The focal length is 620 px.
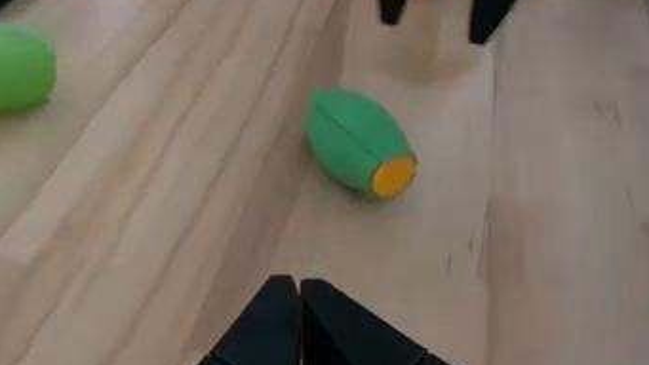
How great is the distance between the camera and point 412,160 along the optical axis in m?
0.35

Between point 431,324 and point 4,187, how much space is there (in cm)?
24.7

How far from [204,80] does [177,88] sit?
21 mm

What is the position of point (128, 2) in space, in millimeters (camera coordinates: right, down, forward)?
(-163, -149, 499)

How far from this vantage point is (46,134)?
371 mm

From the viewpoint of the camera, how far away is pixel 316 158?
37.9 cm

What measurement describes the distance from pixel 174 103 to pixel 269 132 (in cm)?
6.9

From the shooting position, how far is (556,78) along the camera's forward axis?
51.2 cm

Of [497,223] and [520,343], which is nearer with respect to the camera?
[520,343]

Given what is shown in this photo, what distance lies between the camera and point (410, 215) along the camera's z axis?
1.222 feet

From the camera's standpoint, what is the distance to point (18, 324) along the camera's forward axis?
27.3 centimetres

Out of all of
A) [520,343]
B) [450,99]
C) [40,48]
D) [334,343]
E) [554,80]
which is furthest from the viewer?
[554,80]

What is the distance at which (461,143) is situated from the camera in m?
0.43

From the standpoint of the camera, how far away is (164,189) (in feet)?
1.16

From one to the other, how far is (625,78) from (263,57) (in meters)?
0.29

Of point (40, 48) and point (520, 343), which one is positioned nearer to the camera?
point (520, 343)

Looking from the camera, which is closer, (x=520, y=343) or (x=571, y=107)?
(x=520, y=343)

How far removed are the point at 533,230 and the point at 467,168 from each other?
0.06m

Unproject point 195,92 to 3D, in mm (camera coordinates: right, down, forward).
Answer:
(-91, -63, 426)

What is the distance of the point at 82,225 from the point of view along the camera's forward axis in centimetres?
32.4

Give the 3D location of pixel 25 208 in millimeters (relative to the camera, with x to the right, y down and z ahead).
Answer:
(-166, 14, 324)

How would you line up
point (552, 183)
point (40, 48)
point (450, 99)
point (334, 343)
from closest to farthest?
point (334, 343) → point (40, 48) → point (552, 183) → point (450, 99)

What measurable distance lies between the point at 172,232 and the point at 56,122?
0.12 m
